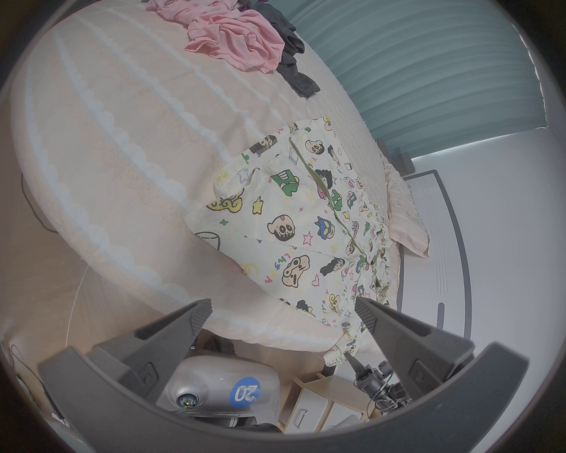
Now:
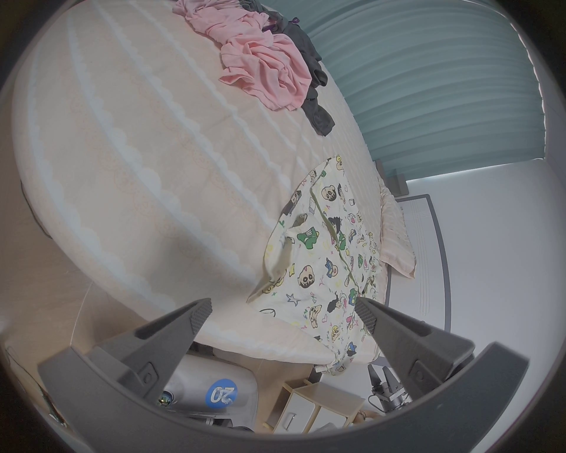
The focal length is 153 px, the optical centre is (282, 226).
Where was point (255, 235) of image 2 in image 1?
[211, 171]
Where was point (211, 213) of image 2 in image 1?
[159, 145]
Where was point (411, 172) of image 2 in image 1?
[415, 149]
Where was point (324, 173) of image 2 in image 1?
[308, 129]
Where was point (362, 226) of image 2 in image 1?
[364, 194]
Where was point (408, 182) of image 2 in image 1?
[413, 160]
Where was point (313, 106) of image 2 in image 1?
[292, 72]
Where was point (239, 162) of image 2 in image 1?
[197, 105]
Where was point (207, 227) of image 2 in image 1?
[152, 157]
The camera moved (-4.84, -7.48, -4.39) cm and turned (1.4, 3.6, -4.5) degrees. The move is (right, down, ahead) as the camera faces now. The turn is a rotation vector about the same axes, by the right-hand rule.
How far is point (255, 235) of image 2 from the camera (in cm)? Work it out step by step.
Same point in image 1: (211, 171)
Lens distortion: too large to triangulate
Depth ≈ 19.4 cm
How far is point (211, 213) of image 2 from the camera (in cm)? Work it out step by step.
Same point in image 1: (159, 145)
Lens distortion: too large to triangulate
Depth ≈ 15.5 cm
